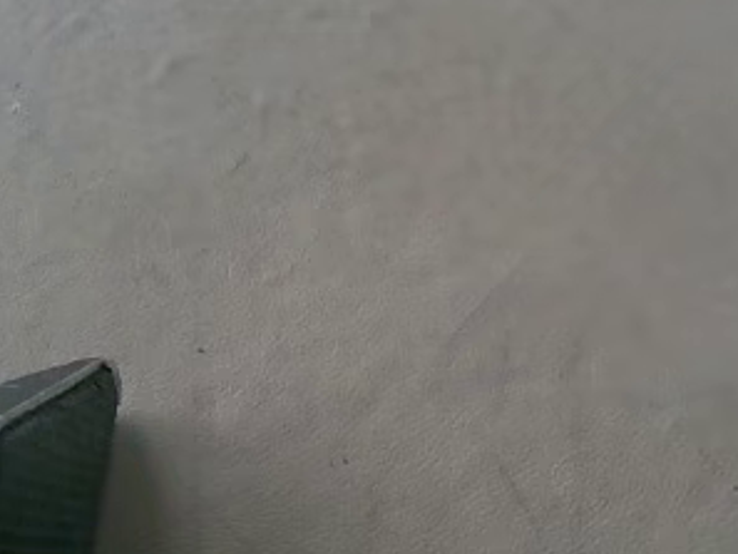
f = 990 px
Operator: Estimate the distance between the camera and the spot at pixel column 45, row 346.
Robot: 11.0 centimeters
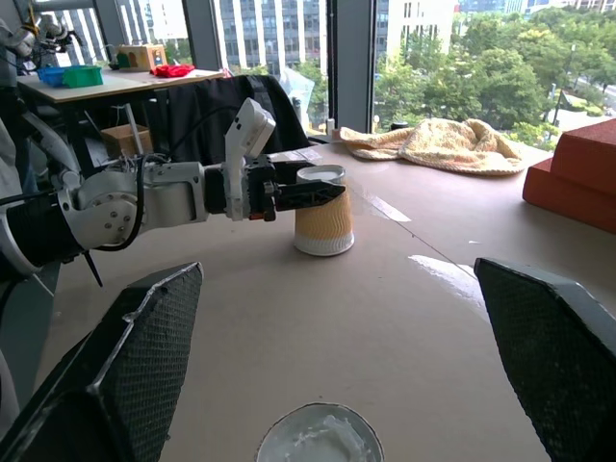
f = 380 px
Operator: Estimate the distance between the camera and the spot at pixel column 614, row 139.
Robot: 41.7 centimeters
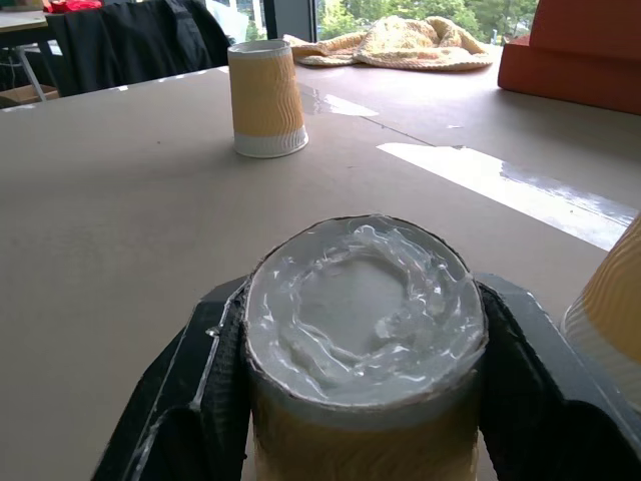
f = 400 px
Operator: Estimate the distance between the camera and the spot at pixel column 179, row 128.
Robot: 42.6 centimeters
